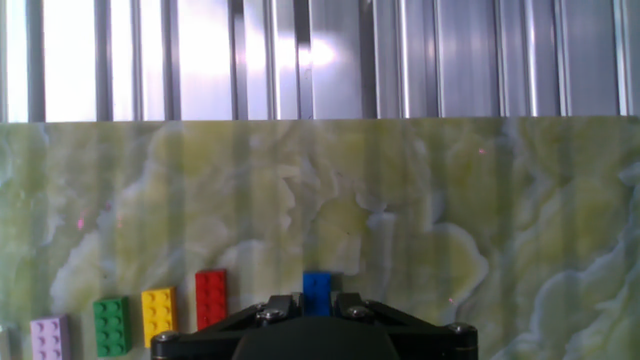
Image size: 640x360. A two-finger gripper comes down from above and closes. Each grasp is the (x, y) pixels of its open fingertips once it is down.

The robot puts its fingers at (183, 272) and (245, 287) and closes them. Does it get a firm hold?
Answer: Yes

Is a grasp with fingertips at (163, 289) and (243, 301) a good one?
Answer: No

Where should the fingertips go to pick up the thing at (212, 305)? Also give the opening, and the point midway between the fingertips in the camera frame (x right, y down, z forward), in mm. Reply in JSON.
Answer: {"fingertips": [[205, 335], [216, 255]], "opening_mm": 46, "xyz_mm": [-66, 70, 266]}

